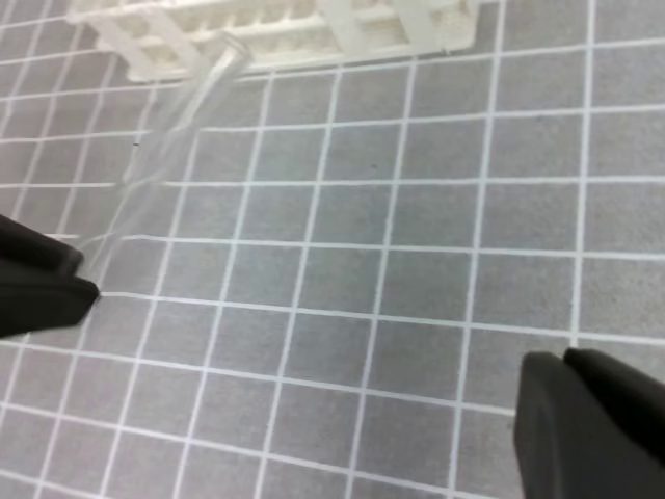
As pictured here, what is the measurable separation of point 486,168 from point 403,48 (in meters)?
0.092

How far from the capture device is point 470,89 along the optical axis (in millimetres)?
355

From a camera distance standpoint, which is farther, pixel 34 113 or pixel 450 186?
pixel 34 113

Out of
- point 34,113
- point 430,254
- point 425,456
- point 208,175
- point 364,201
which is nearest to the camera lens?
point 425,456

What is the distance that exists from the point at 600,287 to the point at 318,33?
0.217m

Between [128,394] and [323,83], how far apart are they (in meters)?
0.222

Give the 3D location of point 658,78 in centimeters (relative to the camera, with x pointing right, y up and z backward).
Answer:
(16.8, 9.4, -31.7)

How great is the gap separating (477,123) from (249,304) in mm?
162

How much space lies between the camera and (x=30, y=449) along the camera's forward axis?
0.383 metres

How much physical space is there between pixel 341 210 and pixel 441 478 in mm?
153

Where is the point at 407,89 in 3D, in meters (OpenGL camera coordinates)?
(0.051, 0.104, -0.371)

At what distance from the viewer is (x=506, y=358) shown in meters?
0.299

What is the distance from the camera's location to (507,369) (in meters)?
0.297

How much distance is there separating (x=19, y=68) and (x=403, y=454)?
438 mm

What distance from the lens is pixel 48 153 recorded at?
470 millimetres

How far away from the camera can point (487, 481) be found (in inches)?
11.18

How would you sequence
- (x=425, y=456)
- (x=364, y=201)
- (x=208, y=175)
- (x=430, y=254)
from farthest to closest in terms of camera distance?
(x=208, y=175) > (x=364, y=201) > (x=430, y=254) > (x=425, y=456)

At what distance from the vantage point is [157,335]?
0.378m

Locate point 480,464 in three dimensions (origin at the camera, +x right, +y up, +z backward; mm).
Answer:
(72, -89, -288)

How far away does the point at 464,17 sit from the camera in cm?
36.0

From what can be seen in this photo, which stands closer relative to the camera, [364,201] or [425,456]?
[425,456]

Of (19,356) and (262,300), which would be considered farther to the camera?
(19,356)

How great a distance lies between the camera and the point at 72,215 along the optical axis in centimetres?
43.9
